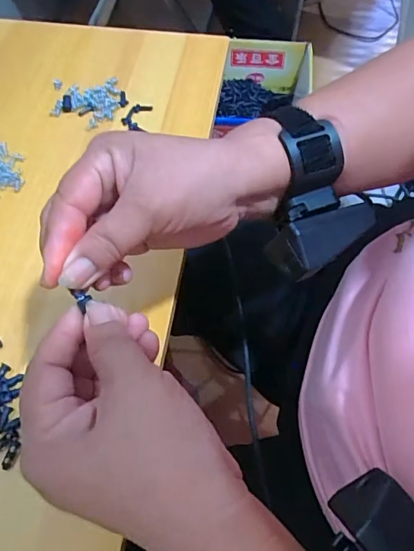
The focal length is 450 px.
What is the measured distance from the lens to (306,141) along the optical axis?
0.830 feet

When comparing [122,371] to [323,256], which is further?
[323,256]

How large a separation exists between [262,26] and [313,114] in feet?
3.864

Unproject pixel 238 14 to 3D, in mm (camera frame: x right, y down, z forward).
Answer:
(88, -727, 1196)

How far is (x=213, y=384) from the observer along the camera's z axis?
819 mm

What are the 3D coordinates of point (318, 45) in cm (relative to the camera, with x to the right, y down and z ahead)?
(32.3, -66.6, 125.3)

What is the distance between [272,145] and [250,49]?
855 mm

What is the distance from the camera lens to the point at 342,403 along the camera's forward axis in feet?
0.916

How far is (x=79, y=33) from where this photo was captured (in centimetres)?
49.5

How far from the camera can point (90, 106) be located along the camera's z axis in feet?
1.427

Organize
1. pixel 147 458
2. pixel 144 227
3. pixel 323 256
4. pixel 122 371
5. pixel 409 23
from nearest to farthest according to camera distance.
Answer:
pixel 147 458 < pixel 122 371 < pixel 144 227 < pixel 323 256 < pixel 409 23

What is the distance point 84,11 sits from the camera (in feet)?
4.421

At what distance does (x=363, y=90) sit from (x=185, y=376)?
0.647 metres

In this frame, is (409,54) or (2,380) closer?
(409,54)

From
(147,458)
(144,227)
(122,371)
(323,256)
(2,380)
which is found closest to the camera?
(147,458)

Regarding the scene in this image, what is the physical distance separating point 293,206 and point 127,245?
105 mm

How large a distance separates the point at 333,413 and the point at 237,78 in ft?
3.082

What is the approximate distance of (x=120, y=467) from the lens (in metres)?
0.176

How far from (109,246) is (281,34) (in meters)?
1.329

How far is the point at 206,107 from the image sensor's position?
44.2 centimetres

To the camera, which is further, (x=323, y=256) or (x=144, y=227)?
(x=323, y=256)

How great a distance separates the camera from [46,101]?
444 millimetres

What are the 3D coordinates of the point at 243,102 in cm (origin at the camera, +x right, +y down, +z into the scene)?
(8.6, -41.1, 103.4)
